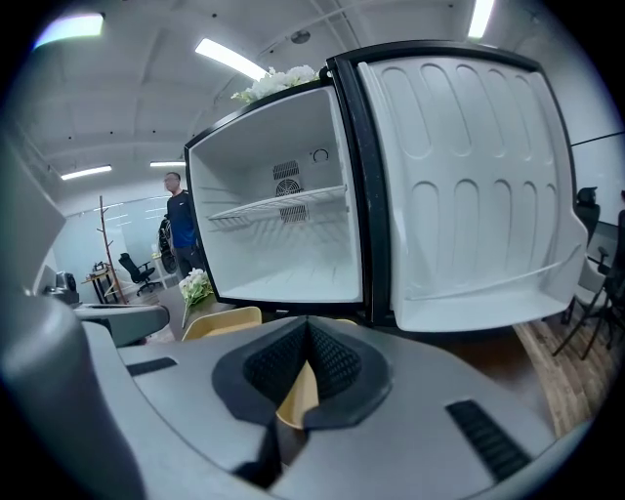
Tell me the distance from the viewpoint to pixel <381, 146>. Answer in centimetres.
16.0cm
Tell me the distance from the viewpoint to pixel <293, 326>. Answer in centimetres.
9.4cm
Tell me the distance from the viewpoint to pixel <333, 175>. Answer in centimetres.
42.3cm
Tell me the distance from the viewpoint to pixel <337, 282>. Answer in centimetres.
35.7cm
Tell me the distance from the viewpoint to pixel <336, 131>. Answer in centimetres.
22.8cm
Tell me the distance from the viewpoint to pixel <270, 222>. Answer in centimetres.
51.3cm
